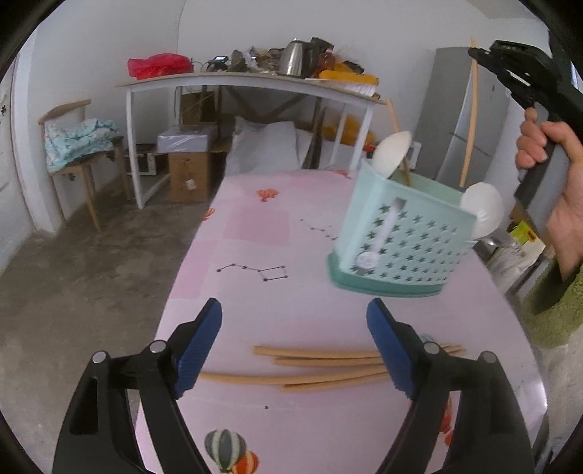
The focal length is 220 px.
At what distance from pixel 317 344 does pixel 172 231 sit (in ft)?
3.284

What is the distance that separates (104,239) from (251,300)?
108.5 cm

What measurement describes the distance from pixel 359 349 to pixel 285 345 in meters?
0.075

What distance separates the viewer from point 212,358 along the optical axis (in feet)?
0.560

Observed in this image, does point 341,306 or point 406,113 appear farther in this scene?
point 406,113

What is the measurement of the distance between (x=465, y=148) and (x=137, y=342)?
2364 millimetres

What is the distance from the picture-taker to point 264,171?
4.489 ft

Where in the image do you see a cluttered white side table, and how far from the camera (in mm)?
(251, 78), 669 mm

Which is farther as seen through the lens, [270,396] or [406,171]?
[406,171]

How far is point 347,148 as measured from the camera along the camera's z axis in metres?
1.565

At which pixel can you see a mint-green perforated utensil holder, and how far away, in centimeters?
(405, 237), 20.9 centimeters

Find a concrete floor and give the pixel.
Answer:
[91,263]

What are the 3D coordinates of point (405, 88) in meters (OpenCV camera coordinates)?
(1.080, -1.490, 1.524)

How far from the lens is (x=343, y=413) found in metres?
0.150

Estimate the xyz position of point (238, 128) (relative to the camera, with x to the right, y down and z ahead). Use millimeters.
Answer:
(-334, -740, 1253)

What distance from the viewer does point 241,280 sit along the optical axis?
0.245 meters

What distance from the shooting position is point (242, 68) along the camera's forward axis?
25.88 inches

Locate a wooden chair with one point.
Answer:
(87, 186)

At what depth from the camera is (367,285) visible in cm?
25.6

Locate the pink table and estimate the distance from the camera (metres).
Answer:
(292, 233), 0.329 metres

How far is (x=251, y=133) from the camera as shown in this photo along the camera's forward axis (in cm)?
116.7

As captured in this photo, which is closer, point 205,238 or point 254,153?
point 205,238

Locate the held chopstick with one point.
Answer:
[472,120]
